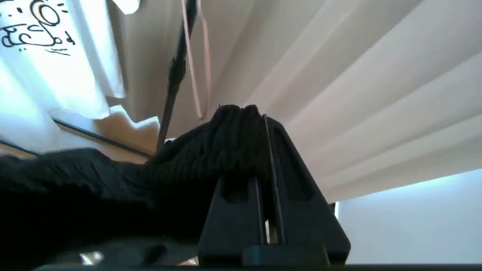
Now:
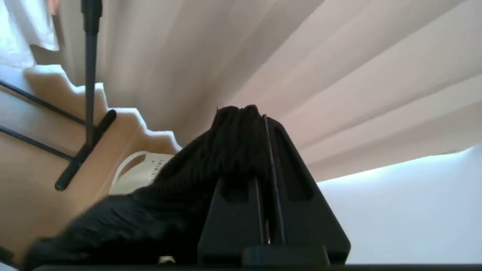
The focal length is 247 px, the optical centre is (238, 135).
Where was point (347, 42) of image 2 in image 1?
[409, 61]
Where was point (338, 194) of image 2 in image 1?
[402, 202]
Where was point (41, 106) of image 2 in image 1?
[109, 145]
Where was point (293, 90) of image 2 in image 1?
[350, 108]
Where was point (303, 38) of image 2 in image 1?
[361, 62]
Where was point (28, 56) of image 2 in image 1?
[105, 108]
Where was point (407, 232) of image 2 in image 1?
out of view
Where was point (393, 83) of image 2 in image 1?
[462, 93]
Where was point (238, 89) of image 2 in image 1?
[292, 113]
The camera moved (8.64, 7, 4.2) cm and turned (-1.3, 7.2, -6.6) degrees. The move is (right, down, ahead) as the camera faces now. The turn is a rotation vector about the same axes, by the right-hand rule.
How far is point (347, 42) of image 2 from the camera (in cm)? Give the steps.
Same point in image 1: (409, 61)
Lens distortion: small
Without the rotation = (409, 61) rotated by (1.3, -7.2, 6.6) degrees = (374, 78)
Parallax in y = 78 - 42 = 36 px
Pixels from centre = 78 - 135 = -57 px
Depth = (focal length * move down - pixels from centre * move ahead) / parallax = (247 * 7 - (-57) * 4.2) / 36 = (1729 - (-239.4)) / 36 = 1968.4 / 36 = 54.7 cm
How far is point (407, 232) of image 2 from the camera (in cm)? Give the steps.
Same point in image 1: out of view, so can't triangulate
Estimated depth ~ 77.2 cm
